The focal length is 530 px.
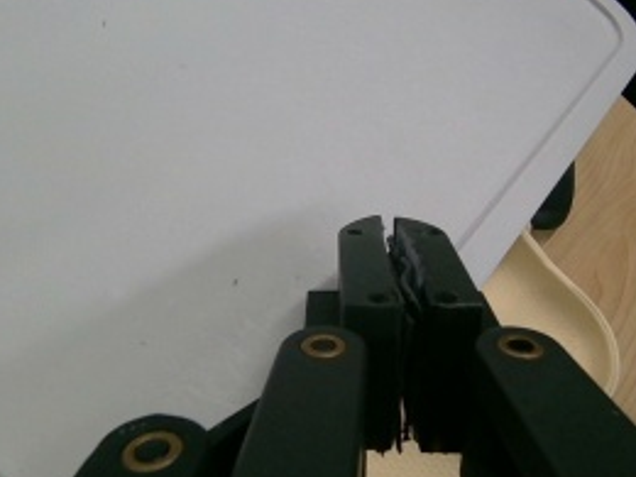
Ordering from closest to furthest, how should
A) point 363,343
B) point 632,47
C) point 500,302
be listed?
point 363,343 < point 632,47 < point 500,302

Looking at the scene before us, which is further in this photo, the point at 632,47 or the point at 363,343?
the point at 632,47

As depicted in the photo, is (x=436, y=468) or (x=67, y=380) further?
(x=436, y=468)

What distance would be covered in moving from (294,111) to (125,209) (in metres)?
0.047

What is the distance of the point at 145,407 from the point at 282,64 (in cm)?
8.7

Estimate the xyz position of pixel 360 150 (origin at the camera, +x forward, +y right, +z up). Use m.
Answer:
(0.129, 0.010, 0.021)

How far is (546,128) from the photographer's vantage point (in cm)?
15.2

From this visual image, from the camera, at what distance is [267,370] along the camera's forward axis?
3.93 inches

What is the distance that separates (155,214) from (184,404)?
0.123 feet

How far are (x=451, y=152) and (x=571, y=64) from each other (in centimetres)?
6.7

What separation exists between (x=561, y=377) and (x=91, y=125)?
0.320 ft

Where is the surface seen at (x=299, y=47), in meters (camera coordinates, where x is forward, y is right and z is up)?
(0.138, -0.005, 0.049)

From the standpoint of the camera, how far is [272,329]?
0.337 ft

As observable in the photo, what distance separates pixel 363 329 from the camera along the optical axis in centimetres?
7.7

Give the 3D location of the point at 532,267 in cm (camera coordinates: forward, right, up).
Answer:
(35.6, 14.6, -2.0)

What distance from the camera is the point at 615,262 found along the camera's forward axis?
383 mm

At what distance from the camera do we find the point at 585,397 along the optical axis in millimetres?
60

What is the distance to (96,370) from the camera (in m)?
0.090

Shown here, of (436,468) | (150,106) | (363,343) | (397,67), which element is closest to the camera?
(363,343)

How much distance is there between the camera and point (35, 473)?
80 millimetres

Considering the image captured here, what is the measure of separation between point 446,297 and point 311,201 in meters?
0.048

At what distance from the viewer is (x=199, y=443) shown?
5.7 centimetres
